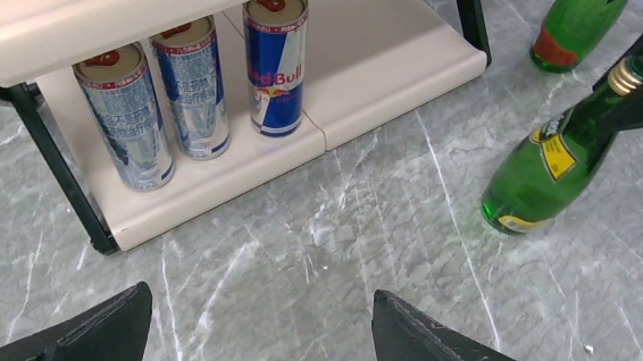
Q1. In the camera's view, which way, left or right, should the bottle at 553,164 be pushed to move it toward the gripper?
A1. Left

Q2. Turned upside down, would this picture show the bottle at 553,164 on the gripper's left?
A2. Yes

